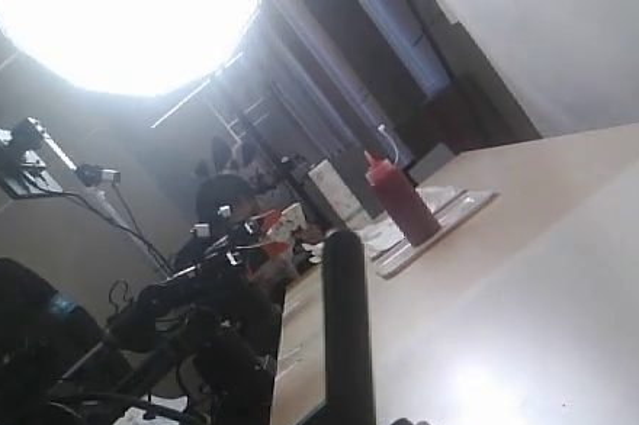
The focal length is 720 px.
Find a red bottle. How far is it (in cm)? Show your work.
Pixel: (391, 184)
Edges: (368, 154), (428, 238)
Span in pixels = √((428 − 368)² + (238 − 154)²) = 103 px
True span ≈ 20.2 cm
Depth = focal length × true span ÷ span in pixels = 720 × 20.2 ÷ 103 = 141.2 cm
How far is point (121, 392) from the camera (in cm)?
127.0
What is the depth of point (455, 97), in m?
2.826
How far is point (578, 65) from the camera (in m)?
1.495
